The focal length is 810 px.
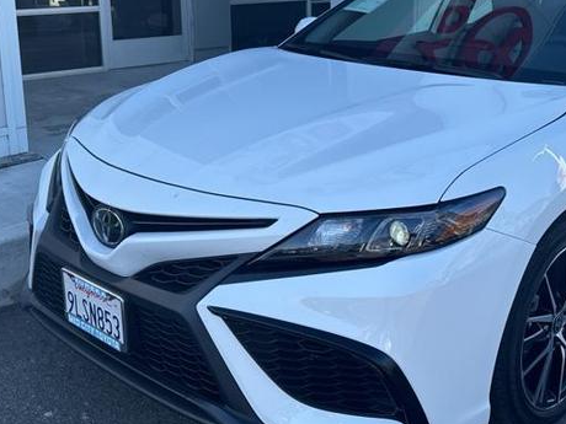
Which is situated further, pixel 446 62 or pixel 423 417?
pixel 446 62

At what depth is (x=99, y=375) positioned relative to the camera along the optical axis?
10.7 feet

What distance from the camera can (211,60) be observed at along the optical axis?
3761 millimetres

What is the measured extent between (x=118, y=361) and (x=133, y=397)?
641 mm

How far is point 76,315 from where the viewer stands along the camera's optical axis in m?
2.65

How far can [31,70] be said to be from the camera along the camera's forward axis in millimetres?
7853

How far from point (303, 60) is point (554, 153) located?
1389mm

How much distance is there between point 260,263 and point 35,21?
6356 millimetres

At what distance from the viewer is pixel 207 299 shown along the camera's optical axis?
7.30 ft

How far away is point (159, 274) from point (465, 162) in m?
0.93

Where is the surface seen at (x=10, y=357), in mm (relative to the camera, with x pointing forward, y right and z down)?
(3462, -1096, 578)

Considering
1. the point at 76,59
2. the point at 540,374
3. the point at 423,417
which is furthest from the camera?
the point at 76,59

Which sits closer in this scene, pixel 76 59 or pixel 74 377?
pixel 74 377

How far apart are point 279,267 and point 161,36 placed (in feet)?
22.7

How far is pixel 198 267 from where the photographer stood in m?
2.29

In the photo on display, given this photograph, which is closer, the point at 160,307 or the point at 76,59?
the point at 160,307

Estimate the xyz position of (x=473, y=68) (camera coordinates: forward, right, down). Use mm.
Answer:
(3125, 756, -571)

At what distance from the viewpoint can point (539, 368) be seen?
2658 millimetres

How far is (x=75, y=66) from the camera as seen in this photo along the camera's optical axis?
8132 millimetres

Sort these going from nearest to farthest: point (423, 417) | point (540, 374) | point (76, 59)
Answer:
1. point (423, 417)
2. point (540, 374)
3. point (76, 59)

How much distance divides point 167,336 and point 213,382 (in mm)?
195

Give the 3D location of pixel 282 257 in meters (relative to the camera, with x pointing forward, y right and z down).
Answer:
(2.18, 0.00, 0.12)

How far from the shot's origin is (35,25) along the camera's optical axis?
7.80 metres
